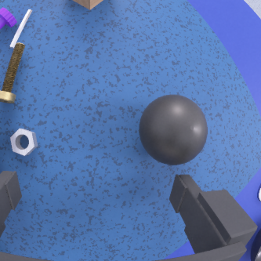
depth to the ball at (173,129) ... 8.8 centimeters.
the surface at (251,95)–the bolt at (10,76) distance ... 21.4 centimeters.
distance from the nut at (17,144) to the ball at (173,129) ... 9.7 centimeters.
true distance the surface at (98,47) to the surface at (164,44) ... 5.3 centimeters.
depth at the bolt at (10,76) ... 9.7 centimeters.
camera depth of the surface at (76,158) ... 11.5 centimeters.
